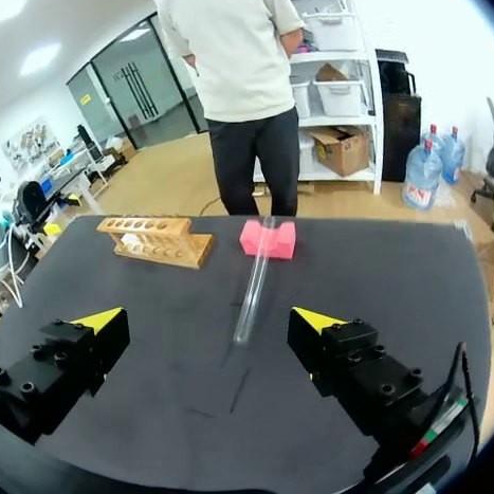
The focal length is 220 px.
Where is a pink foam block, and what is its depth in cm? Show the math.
Location: (279, 240)
Edge pixels: (240, 237), (294, 241)
Size in the image = sqrt((294 - 240)^2 + (241 - 237)^2) = 54 px
Real size ≈ 8.4 cm
Depth = focal length * real size / size in the image = 220 * 8.4 / 54 = 34.2 cm
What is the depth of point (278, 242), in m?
0.32
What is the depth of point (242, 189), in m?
0.96
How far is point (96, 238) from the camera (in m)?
0.59
